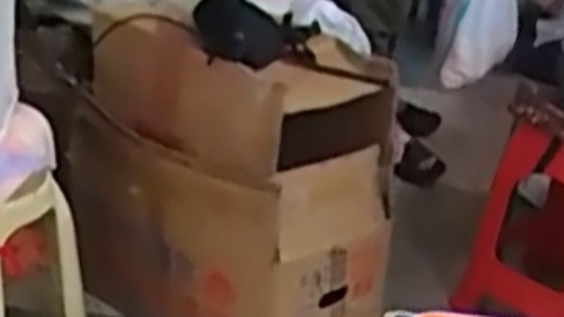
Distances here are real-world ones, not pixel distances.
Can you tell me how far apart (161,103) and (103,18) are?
23.8cm

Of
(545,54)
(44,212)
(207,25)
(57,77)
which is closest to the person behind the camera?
(44,212)

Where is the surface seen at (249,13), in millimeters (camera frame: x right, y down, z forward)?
(-53, -243, 1756)

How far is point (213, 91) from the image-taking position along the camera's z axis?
1.69 meters

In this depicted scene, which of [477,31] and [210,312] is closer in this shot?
[210,312]

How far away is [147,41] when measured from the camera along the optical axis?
1790 millimetres

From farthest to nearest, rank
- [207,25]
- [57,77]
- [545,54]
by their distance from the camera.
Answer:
[545,54]
[57,77]
[207,25]

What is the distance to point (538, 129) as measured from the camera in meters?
1.92

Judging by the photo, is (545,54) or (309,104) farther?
(545,54)

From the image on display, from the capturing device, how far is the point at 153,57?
5.879 ft

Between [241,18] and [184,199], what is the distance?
319mm

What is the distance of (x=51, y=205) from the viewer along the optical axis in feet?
5.39

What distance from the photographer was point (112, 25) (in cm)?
186.0

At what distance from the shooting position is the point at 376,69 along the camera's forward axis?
5.970 ft

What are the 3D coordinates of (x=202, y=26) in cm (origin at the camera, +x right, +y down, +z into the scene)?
(-13.6, -22.8, 181.7)

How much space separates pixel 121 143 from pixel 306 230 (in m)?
0.37

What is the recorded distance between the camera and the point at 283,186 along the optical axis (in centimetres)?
166.8

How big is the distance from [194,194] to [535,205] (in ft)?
3.67

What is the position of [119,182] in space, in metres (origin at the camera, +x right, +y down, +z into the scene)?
(-0.284, 0.044, 1.842)

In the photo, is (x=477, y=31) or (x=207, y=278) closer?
(x=207, y=278)

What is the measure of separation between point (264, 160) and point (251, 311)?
0.862ft

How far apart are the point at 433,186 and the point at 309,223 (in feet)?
2.69

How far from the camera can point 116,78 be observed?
6.054 feet
